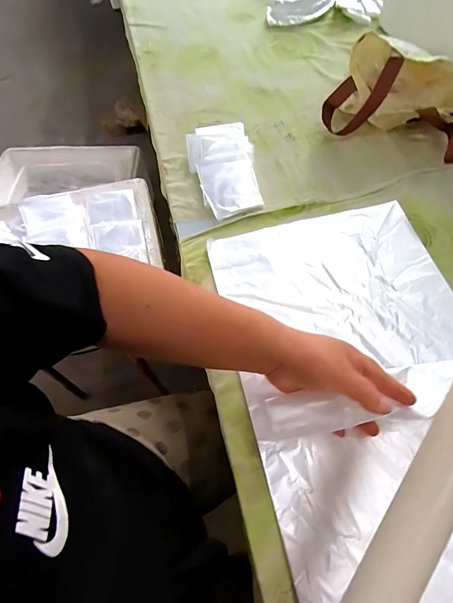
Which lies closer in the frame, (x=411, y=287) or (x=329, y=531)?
(x=329, y=531)

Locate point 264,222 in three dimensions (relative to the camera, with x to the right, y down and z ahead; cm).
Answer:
(6.0, -12.3, 51.9)

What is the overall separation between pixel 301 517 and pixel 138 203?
54.6 centimetres

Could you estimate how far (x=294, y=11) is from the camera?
2.732 feet

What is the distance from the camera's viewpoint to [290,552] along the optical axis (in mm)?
313

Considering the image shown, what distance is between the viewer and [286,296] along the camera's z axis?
457mm

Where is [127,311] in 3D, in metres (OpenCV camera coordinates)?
(-0.094, 0.010, 0.317)

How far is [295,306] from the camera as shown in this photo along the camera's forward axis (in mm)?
450

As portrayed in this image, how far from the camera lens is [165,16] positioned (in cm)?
88.2

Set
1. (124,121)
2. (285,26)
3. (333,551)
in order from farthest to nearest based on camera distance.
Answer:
(124,121)
(285,26)
(333,551)

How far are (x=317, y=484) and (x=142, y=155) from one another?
1.306 metres

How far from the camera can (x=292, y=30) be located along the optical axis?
0.829m

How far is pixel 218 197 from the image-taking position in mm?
534

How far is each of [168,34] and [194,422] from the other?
2.849ft

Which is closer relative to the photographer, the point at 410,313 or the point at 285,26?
the point at 410,313

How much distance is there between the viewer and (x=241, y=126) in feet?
2.058

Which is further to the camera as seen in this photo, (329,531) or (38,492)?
(329,531)

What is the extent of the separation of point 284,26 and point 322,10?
116 millimetres

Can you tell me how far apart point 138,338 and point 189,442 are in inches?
9.09

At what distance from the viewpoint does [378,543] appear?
0.766ft

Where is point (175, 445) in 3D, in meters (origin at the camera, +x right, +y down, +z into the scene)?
(-0.072, 0.208, 0.468)

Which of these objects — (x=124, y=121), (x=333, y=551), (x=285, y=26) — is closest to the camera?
(x=333, y=551)

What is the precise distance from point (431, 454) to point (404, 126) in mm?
618
